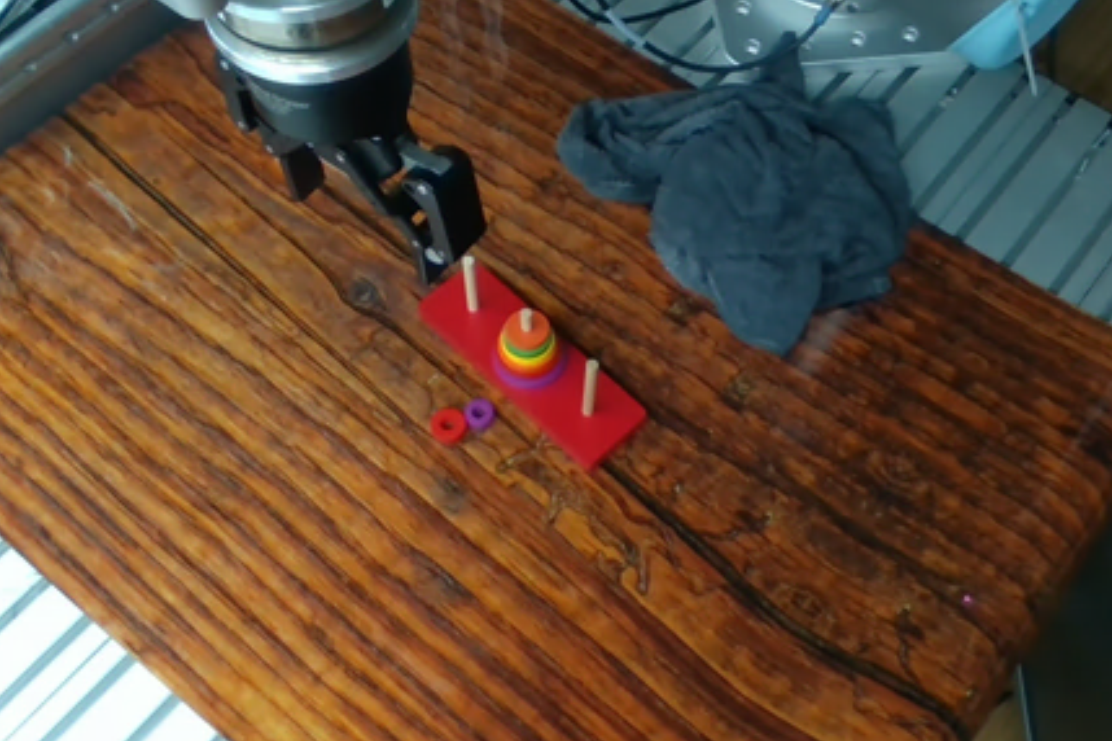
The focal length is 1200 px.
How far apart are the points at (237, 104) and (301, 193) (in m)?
0.064
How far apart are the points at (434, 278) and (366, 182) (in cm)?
7.5
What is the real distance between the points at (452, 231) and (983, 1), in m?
0.496
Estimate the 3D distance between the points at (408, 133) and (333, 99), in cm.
5.1
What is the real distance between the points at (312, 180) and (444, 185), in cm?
14.1
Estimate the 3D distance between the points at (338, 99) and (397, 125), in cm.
4.1
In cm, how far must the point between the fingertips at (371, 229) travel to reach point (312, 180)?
4.4
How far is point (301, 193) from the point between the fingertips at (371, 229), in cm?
4.5
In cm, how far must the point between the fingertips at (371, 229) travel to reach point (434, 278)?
5.3
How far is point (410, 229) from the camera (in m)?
0.582
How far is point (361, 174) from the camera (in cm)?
56.3
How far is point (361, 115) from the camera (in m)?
0.522
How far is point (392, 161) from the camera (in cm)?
55.0
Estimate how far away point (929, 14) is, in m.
0.904
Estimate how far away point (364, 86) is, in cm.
51.0
